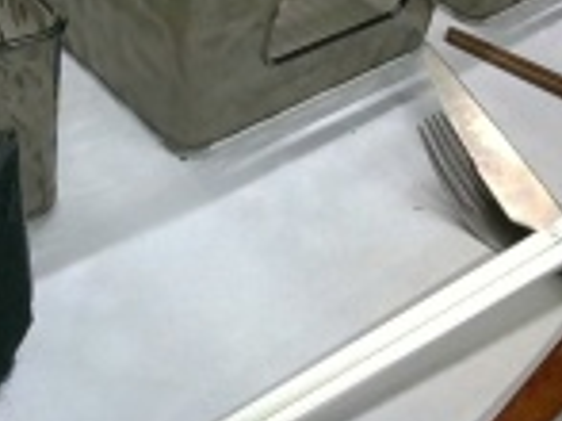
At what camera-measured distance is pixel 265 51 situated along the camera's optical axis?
0.991ft

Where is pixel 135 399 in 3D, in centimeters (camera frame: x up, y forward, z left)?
(-5.3, 24.1, 4.1)

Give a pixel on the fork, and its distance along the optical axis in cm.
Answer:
[468,181], 32.3 cm

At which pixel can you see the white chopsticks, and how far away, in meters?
(326, 376), 0.256 meters

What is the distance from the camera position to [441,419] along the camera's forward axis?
0.26 meters

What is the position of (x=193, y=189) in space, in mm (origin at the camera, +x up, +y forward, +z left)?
(8, 303, 32)

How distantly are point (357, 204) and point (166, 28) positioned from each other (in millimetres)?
96

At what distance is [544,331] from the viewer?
0.934 ft

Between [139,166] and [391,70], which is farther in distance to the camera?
[391,70]

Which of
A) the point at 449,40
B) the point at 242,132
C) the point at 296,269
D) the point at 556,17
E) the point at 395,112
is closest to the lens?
the point at 296,269

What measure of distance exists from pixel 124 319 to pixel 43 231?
0.04 m

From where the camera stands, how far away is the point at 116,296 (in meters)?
0.27

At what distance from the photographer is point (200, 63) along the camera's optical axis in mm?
281

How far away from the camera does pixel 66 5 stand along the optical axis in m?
0.33

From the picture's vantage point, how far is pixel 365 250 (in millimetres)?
297

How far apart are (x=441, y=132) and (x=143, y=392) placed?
17.0 centimetres

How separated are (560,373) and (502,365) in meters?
0.02

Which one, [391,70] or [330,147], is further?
[391,70]

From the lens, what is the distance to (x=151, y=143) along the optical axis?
315 mm
